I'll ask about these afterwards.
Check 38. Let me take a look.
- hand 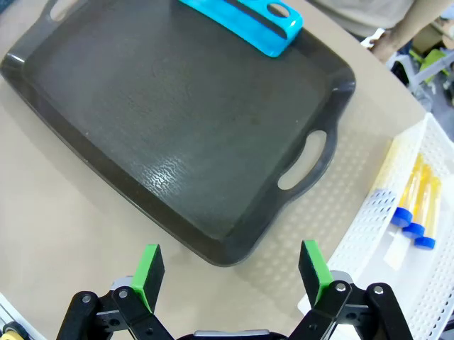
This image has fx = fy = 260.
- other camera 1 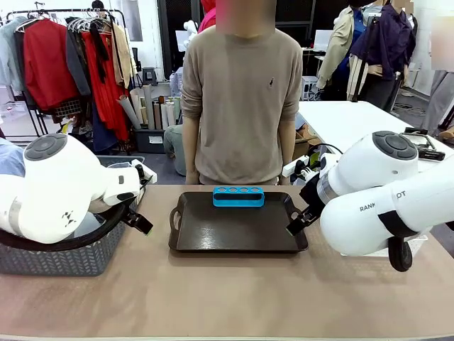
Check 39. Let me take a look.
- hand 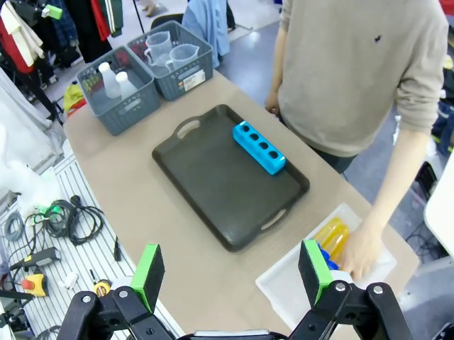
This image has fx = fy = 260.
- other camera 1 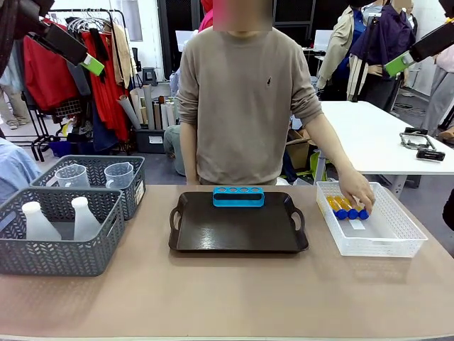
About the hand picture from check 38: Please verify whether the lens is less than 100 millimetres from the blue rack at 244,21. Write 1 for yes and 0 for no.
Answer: 0
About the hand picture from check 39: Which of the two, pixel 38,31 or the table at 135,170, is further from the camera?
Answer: Pixel 38,31.
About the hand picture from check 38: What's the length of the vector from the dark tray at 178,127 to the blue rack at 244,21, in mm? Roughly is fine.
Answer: 147 millimetres.
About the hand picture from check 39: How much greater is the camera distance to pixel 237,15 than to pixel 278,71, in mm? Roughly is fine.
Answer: 1821 millimetres.
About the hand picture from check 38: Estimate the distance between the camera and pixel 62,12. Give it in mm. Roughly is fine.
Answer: 264 millimetres.
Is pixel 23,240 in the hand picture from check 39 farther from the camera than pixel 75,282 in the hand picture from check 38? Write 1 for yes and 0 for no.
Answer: 1
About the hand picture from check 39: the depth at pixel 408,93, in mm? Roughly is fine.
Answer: 446 millimetres.
